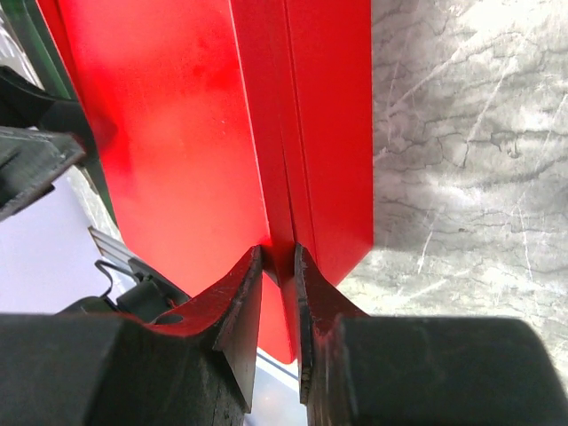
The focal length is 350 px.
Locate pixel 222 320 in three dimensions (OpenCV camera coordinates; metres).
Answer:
(-0.014, 0.023, 0.073)

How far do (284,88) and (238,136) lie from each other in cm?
2.3

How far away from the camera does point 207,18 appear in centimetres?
11.1

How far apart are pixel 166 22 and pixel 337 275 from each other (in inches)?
5.46

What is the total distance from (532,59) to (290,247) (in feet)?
0.365

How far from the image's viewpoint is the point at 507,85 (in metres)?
0.130

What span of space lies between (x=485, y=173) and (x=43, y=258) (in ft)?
2.576

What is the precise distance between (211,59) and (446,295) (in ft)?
0.557

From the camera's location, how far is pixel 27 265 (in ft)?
2.163

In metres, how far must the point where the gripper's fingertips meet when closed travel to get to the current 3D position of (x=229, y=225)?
0.026

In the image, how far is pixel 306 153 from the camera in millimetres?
136

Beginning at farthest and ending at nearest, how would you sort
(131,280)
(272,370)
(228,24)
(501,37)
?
1. (131,280)
2. (272,370)
3. (501,37)
4. (228,24)

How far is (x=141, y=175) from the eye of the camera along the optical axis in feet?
0.689

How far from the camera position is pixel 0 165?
20.9cm

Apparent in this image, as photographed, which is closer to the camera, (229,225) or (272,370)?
(229,225)

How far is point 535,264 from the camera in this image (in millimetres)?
154

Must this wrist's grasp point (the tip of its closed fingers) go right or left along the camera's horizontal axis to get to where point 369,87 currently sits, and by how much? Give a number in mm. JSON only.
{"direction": "right", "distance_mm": 42}

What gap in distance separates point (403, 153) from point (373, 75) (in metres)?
0.040

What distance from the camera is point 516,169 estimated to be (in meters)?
0.141

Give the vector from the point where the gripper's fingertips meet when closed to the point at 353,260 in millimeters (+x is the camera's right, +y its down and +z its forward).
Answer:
(41, 9, 47)

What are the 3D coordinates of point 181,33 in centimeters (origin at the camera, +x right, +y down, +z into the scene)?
(-4.0, -6.5, 12.6)

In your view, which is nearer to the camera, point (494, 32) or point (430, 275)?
point (494, 32)

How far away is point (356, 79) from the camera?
15.3 cm

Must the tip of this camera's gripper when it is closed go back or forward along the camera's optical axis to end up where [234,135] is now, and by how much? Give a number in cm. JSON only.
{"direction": "back", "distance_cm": 2.5}

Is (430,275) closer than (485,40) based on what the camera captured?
No

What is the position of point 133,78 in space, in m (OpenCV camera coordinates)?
(-0.077, -0.065, 0.170)

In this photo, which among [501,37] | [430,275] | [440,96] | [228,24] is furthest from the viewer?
[430,275]
